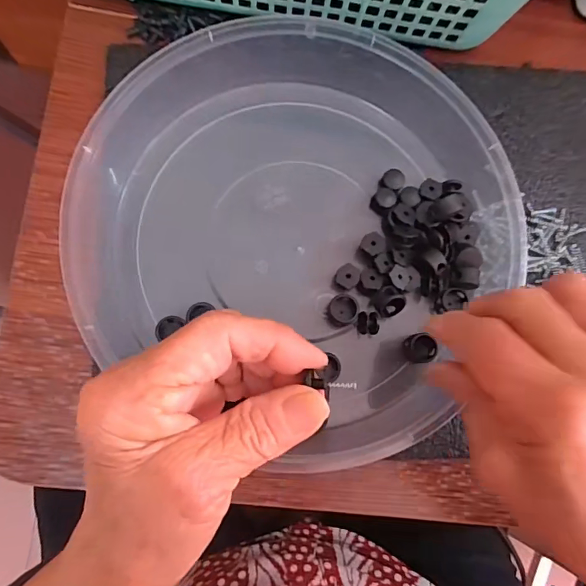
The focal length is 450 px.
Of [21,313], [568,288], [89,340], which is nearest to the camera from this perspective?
[568,288]

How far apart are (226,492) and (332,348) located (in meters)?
0.133

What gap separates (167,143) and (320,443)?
0.196 m

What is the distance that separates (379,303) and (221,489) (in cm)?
14.2

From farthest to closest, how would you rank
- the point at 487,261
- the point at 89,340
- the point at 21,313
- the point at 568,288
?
the point at 487,261
the point at 21,313
the point at 89,340
the point at 568,288

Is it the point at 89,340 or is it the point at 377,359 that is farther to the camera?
the point at 377,359

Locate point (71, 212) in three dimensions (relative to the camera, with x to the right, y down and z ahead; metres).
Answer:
(-0.109, -0.039, 0.226)

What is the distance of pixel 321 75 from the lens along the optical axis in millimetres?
307

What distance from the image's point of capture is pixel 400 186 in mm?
270

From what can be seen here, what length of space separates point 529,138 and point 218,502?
0.290m

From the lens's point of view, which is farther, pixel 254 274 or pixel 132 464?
pixel 254 274

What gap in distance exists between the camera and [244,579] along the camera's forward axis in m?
0.288

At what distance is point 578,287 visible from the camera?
0.182m

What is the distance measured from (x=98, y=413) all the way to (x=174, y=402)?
23mm

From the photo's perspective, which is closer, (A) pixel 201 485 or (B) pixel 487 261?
(A) pixel 201 485

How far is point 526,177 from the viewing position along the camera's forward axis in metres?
0.291

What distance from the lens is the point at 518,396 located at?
6.12 inches

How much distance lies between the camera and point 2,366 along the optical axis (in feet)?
0.805

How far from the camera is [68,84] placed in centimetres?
29.3

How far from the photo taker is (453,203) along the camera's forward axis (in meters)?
0.255

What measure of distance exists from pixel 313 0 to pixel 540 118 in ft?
0.539

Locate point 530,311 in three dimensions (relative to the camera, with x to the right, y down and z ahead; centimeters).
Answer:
(9.3, 0.8, 17.5)

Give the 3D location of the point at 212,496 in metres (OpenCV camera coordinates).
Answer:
(-0.026, 0.068, 0.144)
